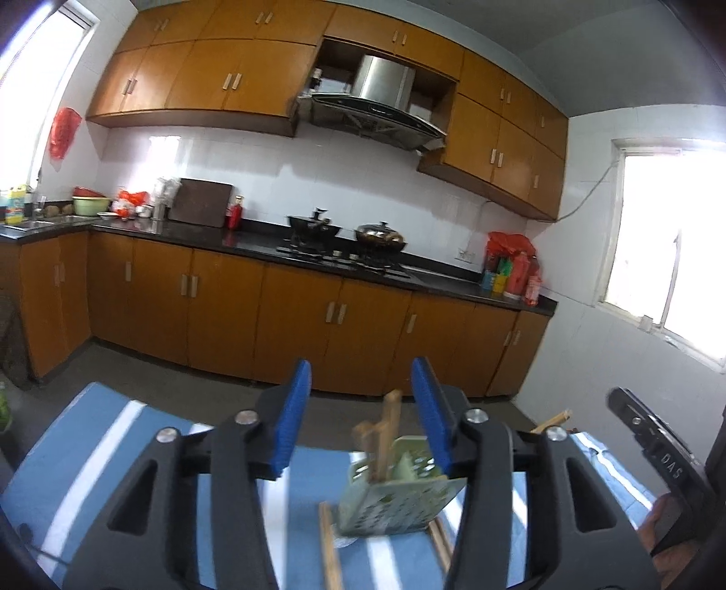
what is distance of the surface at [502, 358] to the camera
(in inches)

~68.8 in

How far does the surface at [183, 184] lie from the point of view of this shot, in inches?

~58.7 in

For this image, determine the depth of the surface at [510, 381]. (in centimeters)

~184.7 cm

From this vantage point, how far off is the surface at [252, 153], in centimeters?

~159.8 cm

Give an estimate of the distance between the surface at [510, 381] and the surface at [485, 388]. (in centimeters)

~24.6 cm

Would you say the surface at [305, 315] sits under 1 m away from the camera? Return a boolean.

False

